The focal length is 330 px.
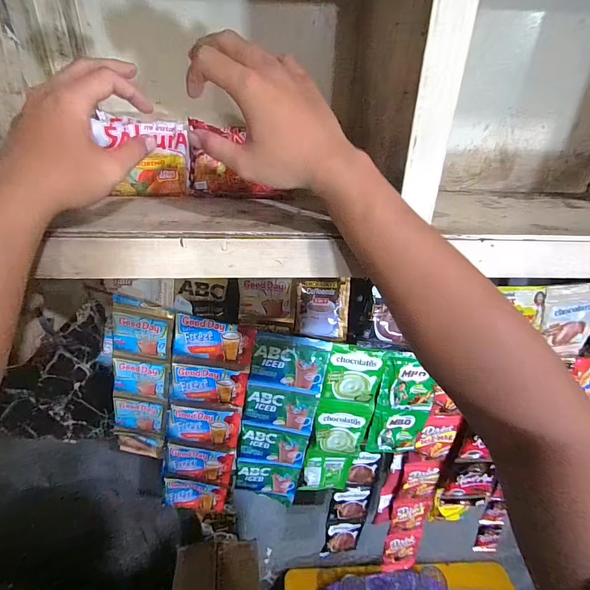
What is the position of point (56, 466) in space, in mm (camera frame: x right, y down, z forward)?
(-595, 429, 835)

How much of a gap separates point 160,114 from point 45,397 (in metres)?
0.65

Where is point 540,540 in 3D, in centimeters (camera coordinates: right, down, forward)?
(15.7, 15.7, 21.3)

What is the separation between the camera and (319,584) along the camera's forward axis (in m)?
1.03

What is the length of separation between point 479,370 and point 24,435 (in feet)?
3.14

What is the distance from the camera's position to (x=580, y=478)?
0.643 ft

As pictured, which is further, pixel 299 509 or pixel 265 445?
pixel 299 509

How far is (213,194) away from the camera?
0.42 metres

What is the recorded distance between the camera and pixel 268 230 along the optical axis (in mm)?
301

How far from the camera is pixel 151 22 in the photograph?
0.42 meters

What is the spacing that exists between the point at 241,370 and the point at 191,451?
0.638 ft

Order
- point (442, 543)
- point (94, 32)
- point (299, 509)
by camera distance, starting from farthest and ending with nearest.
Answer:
point (442, 543) → point (299, 509) → point (94, 32)

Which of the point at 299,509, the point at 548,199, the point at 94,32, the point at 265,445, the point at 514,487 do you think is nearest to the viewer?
the point at 514,487

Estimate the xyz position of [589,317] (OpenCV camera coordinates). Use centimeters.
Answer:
(44.7, 3.4, 50.6)

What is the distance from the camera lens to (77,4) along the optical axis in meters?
0.41

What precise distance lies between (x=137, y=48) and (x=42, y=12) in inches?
3.91

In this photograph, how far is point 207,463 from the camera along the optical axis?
594 millimetres

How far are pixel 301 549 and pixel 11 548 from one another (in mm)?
765

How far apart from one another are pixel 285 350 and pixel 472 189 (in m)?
0.39

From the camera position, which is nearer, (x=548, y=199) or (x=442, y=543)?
(x=548, y=199)

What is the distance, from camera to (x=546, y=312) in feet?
1.62

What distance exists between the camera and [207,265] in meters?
0.30

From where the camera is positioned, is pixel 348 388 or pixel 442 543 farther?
pixel 442 543
